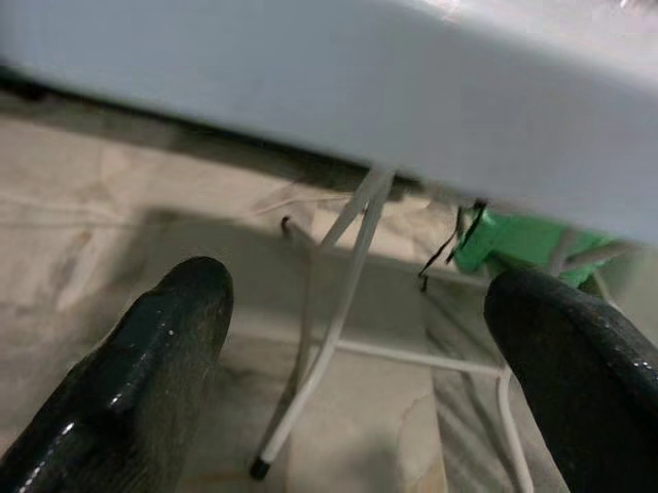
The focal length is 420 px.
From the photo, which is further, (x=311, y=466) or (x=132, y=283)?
(x=132, y=283)

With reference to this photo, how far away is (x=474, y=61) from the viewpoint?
0.100m

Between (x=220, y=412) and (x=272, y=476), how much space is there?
149mm

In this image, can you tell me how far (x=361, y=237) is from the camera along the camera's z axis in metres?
0.687

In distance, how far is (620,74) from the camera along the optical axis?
0.099m

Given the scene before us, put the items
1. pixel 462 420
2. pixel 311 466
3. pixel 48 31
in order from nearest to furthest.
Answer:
pixel 48 31
pixel 311 466
pixel 462 420

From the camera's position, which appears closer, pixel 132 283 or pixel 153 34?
pixel 153 34

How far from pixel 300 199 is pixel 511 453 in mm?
796

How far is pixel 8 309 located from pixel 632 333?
3.298 ft

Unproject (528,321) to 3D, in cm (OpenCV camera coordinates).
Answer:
(4.1, 1.5, 8.7)

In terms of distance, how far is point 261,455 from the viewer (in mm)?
720

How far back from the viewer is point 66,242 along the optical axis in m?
0.912

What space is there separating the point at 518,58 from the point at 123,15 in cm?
9.1

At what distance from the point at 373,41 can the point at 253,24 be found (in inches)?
1.09

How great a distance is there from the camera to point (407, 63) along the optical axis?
0.324ft

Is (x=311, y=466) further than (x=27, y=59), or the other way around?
(x=311, y=466)

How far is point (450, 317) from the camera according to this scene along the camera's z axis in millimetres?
1053

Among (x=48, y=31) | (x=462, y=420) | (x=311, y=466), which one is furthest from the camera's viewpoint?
(x=462, y=420)

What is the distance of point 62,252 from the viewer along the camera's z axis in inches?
35.31

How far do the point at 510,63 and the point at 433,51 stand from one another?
0.019 meters

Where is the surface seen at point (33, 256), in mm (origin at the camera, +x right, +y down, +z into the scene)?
(-638, 12, 877)

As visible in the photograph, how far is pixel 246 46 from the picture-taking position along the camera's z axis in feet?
0.312

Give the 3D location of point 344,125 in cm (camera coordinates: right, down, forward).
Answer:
(0.3, -3.2, 10.8)
